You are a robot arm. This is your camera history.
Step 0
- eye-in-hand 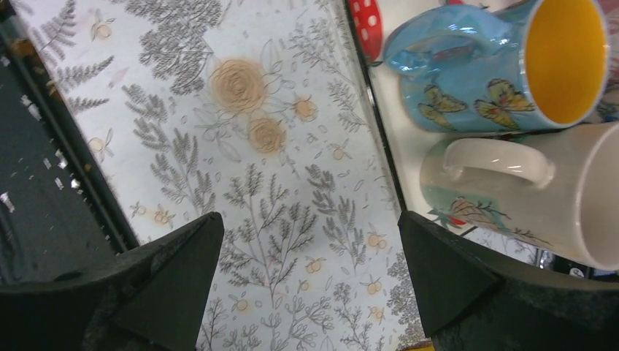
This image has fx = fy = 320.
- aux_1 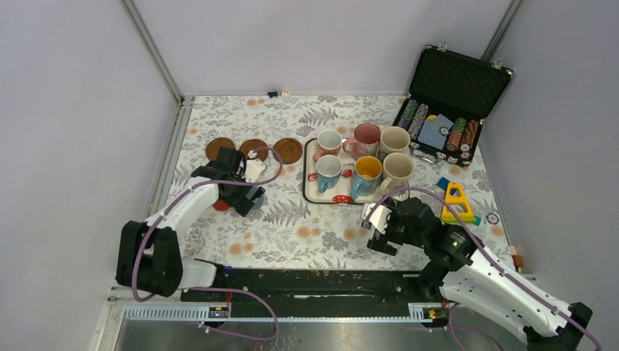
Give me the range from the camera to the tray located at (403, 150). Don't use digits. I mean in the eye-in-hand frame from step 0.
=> Twenty-nine centimetres.
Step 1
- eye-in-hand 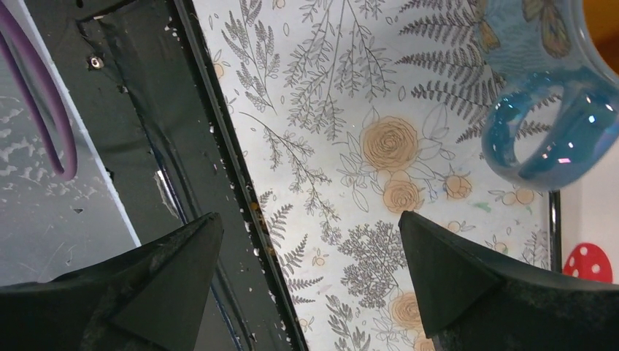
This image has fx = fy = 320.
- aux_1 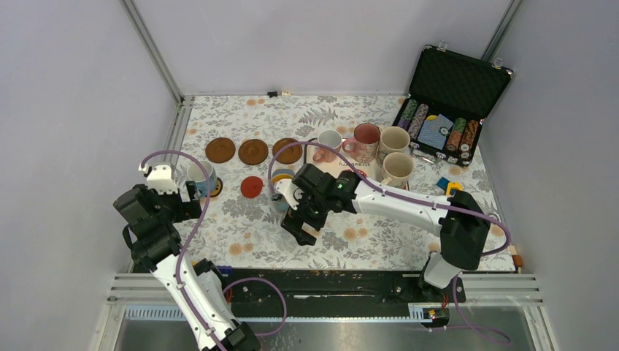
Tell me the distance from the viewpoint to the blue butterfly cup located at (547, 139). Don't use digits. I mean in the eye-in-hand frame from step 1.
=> Eleven centimetres.
